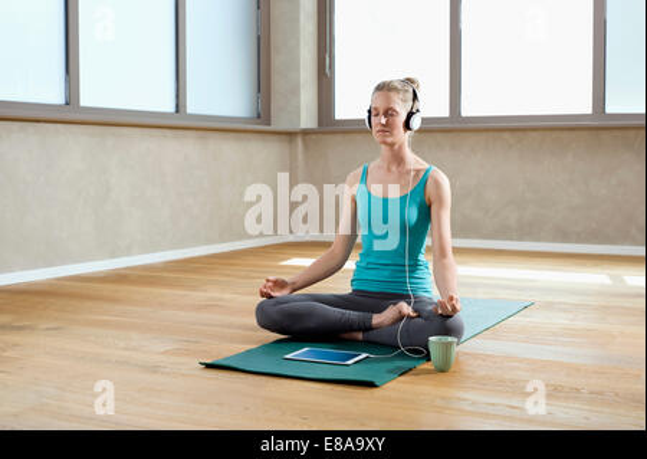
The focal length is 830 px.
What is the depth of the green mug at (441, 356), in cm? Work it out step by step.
Edges: (442, 335), (442, 372)
Actual size ~ 9.1 cm
Apparent size = 372 - 335 = 37 px
Depth = focal length * actual size / apparent size = 830 * 9.1 / 37 = 204.1 cm
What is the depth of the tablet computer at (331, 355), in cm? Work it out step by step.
Edges: (283, 357), (369, 354)
Actual size ~ 22.6 cm
Apparent size = sqrt((369 - 283)**2 + (357 - 354)**2) = 86 px
Depth = focal length * actual size / apparent size = 830 * 22.6 / 86 = 218.1 cm
